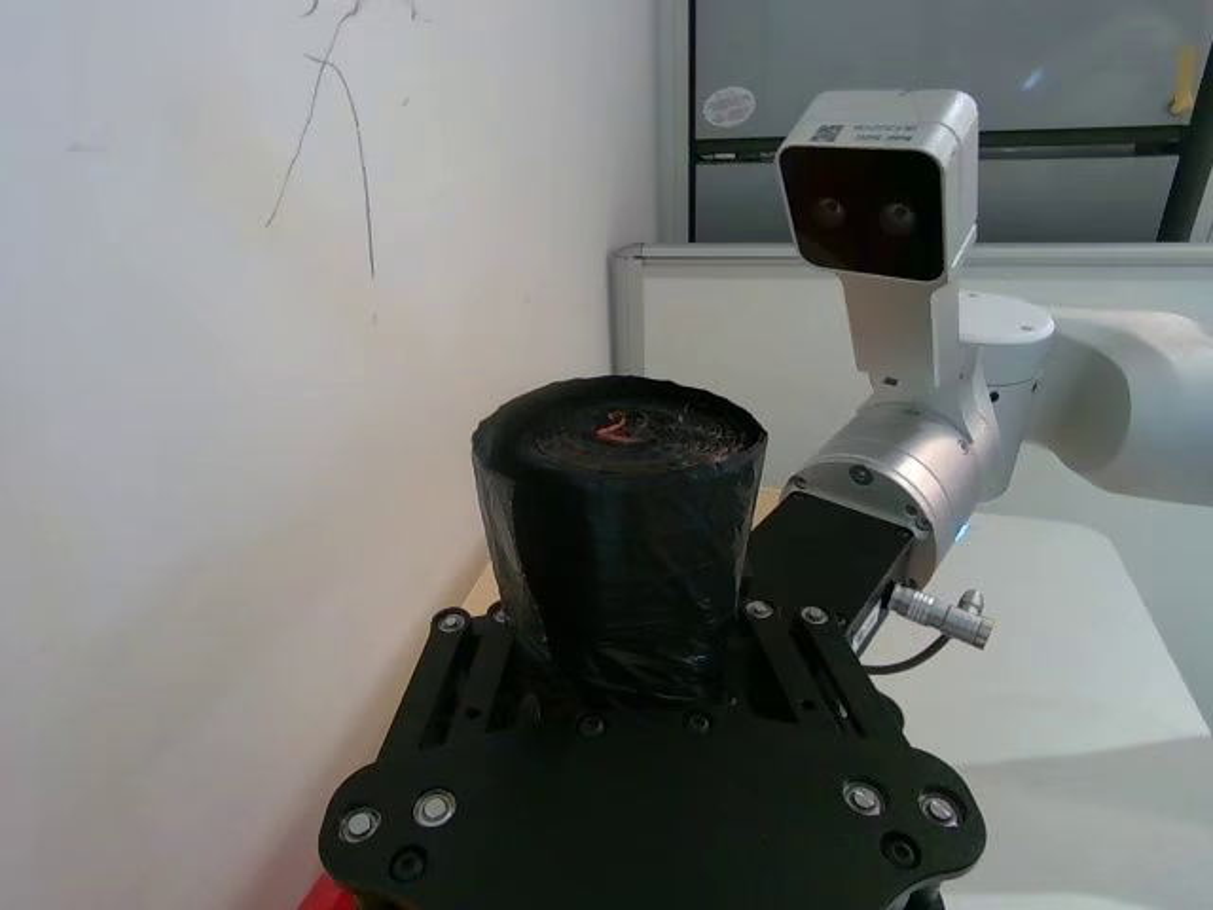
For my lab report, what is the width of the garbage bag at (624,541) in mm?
47
